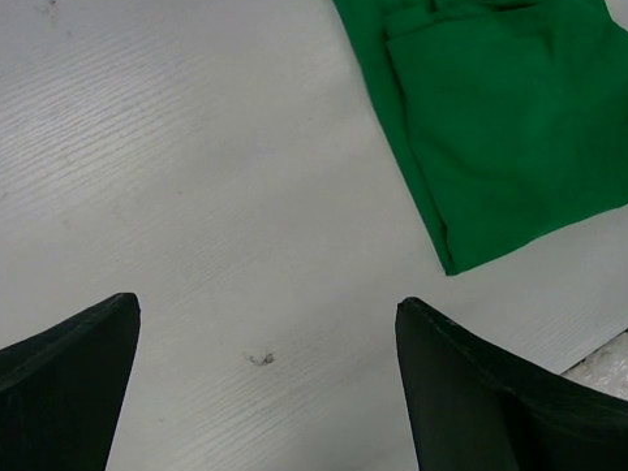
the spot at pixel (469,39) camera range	0.366 meters
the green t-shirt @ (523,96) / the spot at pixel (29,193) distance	0.349 meters
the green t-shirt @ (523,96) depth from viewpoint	0.380 meters
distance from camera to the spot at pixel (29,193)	0.318 meters
